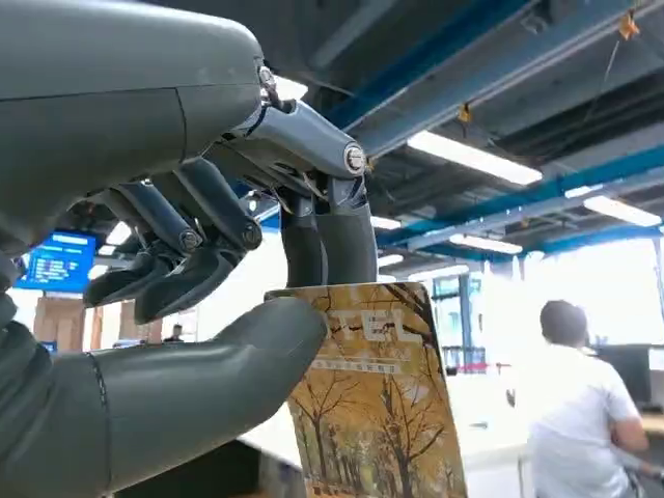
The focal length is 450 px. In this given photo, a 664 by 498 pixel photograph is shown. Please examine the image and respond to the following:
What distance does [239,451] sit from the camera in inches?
26.09

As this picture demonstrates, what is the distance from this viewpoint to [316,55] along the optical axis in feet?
8.62

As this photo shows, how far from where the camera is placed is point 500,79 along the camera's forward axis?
2372 millimetres

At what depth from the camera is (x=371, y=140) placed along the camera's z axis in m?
3.01

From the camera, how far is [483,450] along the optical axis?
1.255ft

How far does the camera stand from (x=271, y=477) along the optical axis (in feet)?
2.29

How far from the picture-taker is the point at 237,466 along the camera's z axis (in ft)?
2.16
